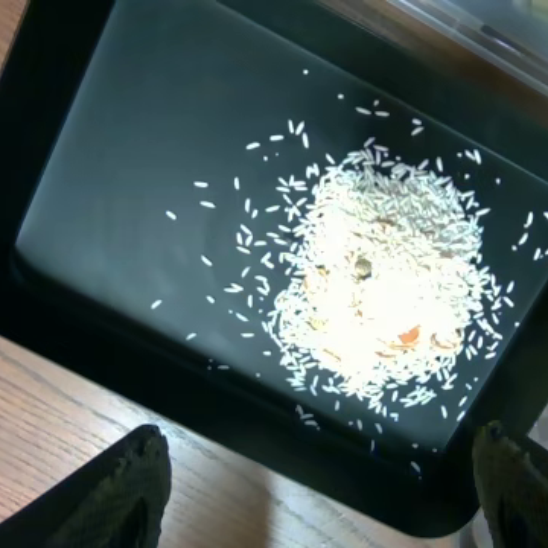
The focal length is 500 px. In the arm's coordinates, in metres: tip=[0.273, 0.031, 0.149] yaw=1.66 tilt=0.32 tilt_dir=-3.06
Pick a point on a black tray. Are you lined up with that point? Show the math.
Black tray: pixel (61, 251)
Where the gripper would land: (314, 299)
Error right in the picture: about -0.130 m
Error up in the picture: about 0.022 m
Picture right, in the arm's axes = (cos(yaw), sin(yaw)) = (cos(1.66), sin(1.66)) = (-0.089, 0.996)
Picture up, in the arm's axes = (-sin(yaw), cos(yaw)) = (-0.996, -0.089)
Move = error right * picture right + error up * picture up = -0.130 * (-0.089, 0.996) + 0.022 * (-0.996, -0.089) = (-0.010, -0.131) m
Target = tip + move = (0.273, 0.031) + (-0.010, -0.131) = (0.263, -0.100) m
Length of the move = sqrt((-0.010)^2 + (-0.131)^2) = 0.131 m
Lined up (within 0.02 m)? 0.131 >= 0.02, so no
